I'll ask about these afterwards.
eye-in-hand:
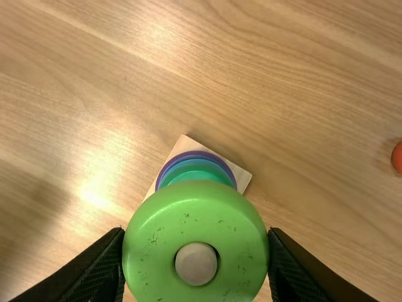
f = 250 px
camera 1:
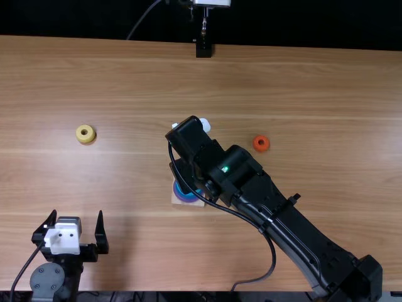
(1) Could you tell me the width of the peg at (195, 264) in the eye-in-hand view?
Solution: Roughly 0.5 inches
